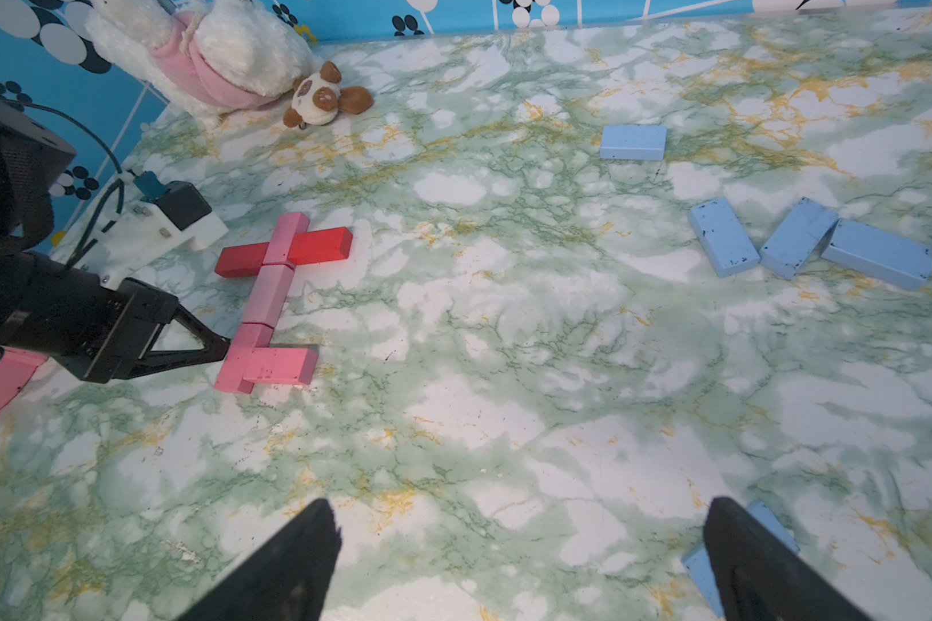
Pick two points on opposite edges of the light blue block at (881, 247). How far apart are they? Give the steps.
Physical size ≈ 3.3 cm
Edges: (871, 276), (887, 232)
Size in pixels = √((887 - 871)² + (276 - 232)²) = 47 px
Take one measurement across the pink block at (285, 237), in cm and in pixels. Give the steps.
Physical size ≈ 5.8 cm
Edges: (274, 263), (297, 213)
Size in pixels = √((297 - 274)² + (263 - 213)²) = 55 px
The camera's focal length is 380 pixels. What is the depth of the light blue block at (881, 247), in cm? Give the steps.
Depth = focal length · physical size / size in pixels = 380 · 3.3 / 47 = 26.7 cm
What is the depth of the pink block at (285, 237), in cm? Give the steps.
Depth = focal length · physical size / size in pixels = 380 · 5.8 / 55 = 40.1 cm
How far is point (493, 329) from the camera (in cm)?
32.7
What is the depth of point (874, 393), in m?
0.256
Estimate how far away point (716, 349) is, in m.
0.286
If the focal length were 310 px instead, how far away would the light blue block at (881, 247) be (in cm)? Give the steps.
Depth = focal length · physical size / size in pixels = 310 · 3.3 / 47 = 21.8 cm
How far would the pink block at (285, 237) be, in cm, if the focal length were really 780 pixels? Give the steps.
Depth = focal length · physical size / size in pixels = 780 · 5.8 / 55 = 82.3 cm
